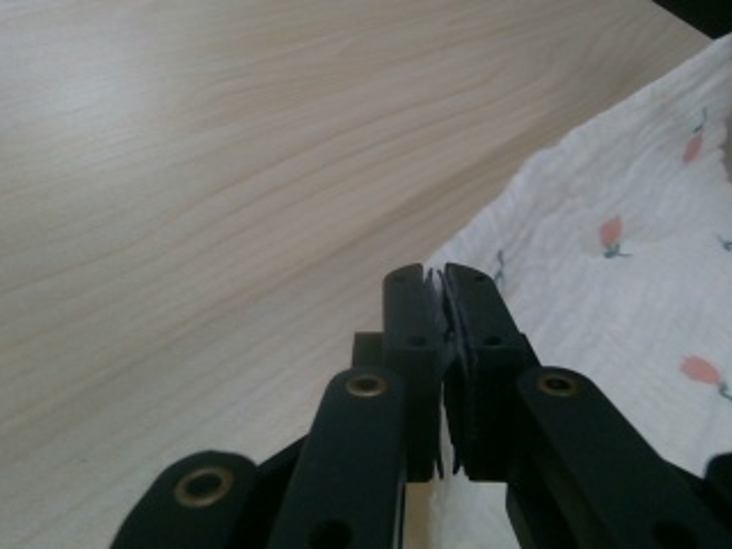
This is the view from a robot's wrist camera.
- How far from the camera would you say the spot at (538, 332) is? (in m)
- I'd estimate 0.189 metres.
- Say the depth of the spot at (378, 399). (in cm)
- Roughly 6.9 centimetres from the viewpoint.
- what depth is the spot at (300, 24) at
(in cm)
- Around 27.8 centimetres.
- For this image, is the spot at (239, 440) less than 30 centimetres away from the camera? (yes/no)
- Yes
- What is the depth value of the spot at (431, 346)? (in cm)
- I'd estimate 8.0 centimetres.
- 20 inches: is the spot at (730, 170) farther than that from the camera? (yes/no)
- No
